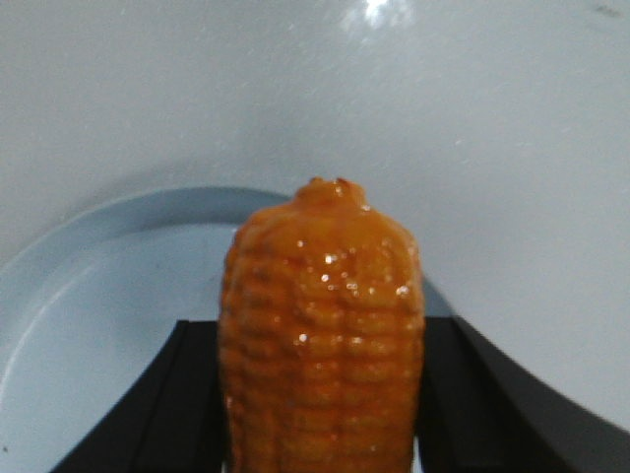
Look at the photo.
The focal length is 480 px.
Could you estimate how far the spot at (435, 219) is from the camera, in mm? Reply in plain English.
That's 182 mm.

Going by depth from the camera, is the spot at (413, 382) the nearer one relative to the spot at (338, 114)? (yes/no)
Yes.

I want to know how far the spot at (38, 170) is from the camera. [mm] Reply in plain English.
174 mm or so.

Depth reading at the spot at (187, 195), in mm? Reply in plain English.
Approximately 168 mm.

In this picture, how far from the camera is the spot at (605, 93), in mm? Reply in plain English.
The camera is 188 mm from the spot at (605, 93).

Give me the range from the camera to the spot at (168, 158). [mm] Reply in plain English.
The camera is 177 mm from the spot at (168, 158).

